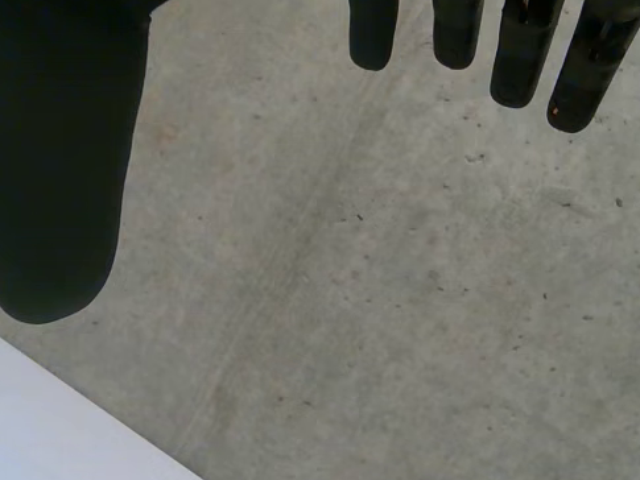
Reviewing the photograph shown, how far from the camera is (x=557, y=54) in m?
0.674

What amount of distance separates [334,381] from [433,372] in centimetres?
13.4

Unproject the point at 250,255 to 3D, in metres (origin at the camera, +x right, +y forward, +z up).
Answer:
(-0.099, 0.754, -0.022)

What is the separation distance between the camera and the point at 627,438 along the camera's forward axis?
60.1 centimetres

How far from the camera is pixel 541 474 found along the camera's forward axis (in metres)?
0.622

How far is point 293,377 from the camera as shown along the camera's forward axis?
71.7 cm

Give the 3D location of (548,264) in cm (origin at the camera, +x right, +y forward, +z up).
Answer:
(29.3, 64.8, -3.1)

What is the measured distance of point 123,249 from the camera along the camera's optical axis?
808 millimetres

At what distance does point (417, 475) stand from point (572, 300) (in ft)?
0.984

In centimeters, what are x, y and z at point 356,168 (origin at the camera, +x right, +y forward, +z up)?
(5.3, 72.9, 10.1)

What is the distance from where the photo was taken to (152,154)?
81.4 cm

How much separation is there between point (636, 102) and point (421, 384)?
0.460 m

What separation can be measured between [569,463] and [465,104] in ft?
1.578

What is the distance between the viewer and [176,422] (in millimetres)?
754

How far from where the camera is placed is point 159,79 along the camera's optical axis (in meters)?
0.827

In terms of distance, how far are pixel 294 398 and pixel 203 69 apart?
509mm

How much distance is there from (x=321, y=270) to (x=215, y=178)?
213 millimetres

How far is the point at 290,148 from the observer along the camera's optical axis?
758mm
